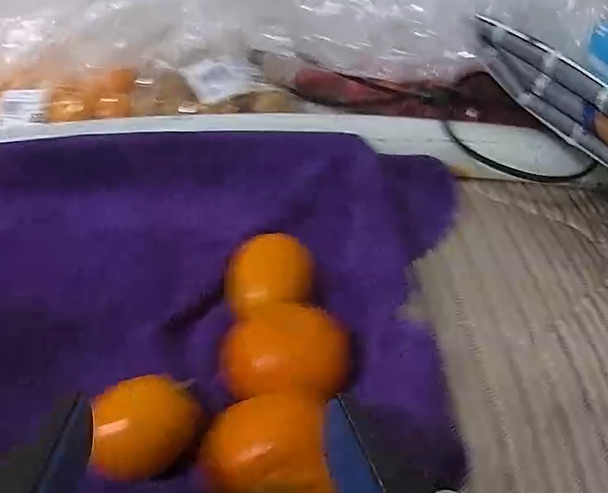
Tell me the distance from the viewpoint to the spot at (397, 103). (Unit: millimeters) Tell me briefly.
The camera depth at the spot at (397, 103) is 321 mm.
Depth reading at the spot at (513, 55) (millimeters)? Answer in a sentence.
From where the picture was taken, the spot at (513, 55) is about 296 mm away.
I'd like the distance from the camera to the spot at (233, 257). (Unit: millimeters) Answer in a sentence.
The range from the camera to the spot at (233, 257) is 226 mm.
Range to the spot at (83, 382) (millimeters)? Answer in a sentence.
The spot at (83, 382) appears at a camera distance of 180 mm.
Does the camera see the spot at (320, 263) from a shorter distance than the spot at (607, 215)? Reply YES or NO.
YES
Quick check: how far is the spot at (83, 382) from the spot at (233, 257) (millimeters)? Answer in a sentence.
From the spot at (83, 382) to the spot at (233, 257) it is 85 mm.
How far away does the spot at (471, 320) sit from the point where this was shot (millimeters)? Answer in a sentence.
The range from the camera to the spot at (471, 320) is 221 mm.
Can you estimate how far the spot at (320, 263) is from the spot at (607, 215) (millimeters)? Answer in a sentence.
The spot at (607, 215) and the spot at (320, 263) sit about 205 mm from each other.
